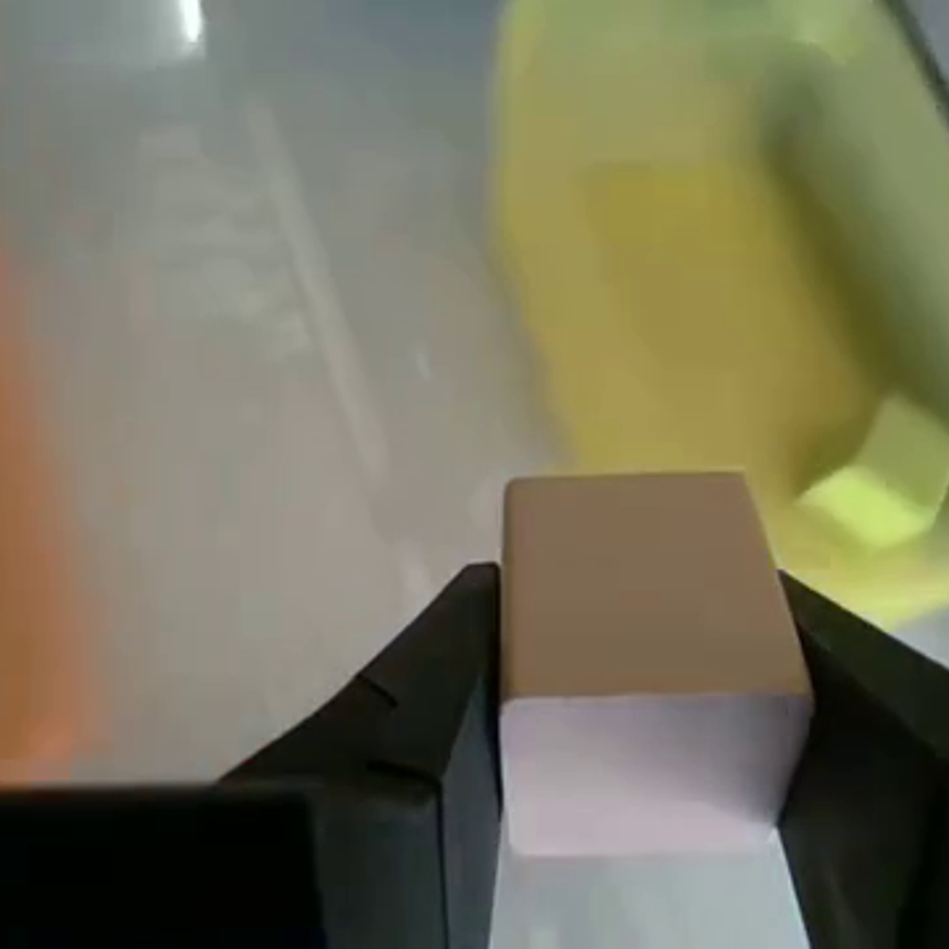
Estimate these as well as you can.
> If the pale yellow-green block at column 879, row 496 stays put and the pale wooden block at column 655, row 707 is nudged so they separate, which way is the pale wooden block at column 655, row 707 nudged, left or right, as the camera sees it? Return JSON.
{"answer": "left"}
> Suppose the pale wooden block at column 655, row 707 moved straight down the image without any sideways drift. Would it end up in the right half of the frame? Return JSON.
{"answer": "yes"}
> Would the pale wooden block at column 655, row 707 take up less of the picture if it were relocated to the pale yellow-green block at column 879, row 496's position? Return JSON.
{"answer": "yes"}
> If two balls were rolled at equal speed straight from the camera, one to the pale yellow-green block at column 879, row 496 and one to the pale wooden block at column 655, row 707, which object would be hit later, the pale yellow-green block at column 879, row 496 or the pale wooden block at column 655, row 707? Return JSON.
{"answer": "the pale yellow-green block"}
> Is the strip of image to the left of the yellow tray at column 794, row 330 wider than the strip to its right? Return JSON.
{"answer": "yes"}
